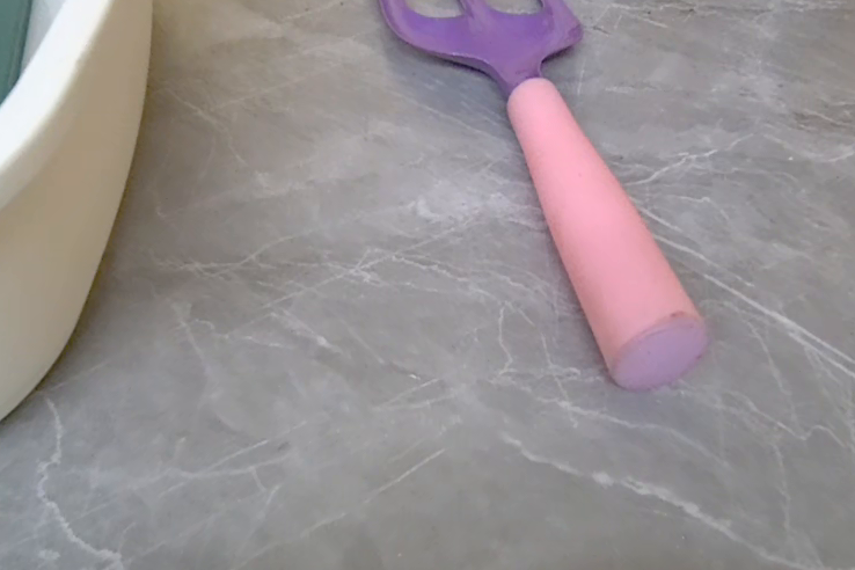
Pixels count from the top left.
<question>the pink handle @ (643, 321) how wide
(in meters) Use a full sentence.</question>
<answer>The true width of the pink handle @ (643, 321) is 0.023 meters.</answer>
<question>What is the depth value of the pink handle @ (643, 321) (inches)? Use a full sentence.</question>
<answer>The distance between the lens and the pink handle @ (643, 321) is 7.5 inches.</answer>
